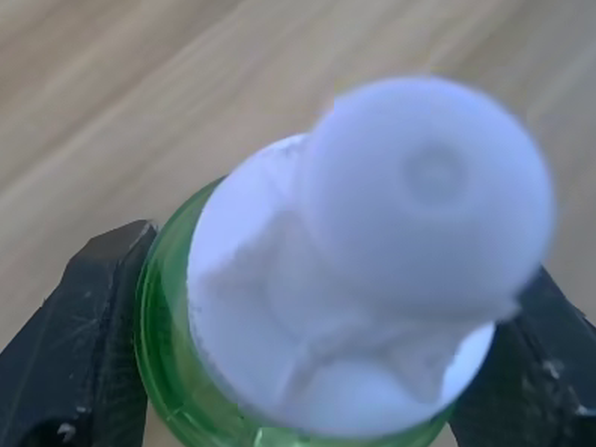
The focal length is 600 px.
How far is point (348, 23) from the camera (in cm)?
20.0
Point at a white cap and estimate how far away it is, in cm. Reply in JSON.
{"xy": [410, 240], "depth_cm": 5.3}
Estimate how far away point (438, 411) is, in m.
0.064
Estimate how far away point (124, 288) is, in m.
0.074
